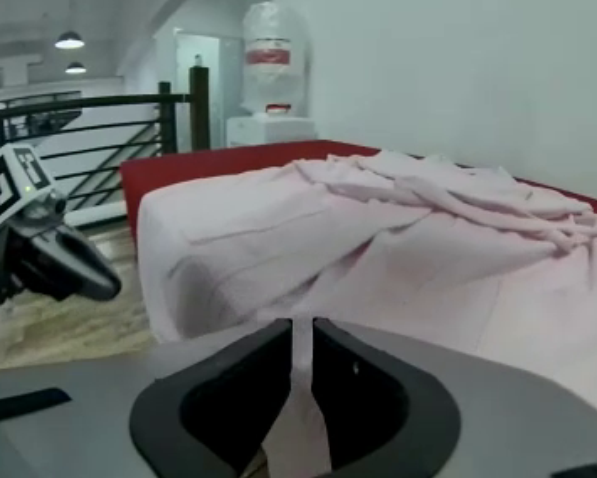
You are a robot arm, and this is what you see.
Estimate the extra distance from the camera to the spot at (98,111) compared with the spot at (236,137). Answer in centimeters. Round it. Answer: 85 cm
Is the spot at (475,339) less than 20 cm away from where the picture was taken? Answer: Yes
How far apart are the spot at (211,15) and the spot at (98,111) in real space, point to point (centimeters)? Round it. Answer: 253 cm
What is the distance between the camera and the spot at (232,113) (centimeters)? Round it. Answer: 375 cm
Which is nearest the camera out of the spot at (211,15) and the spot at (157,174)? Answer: The spot at (157,174)
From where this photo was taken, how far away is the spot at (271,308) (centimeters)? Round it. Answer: 17 cm
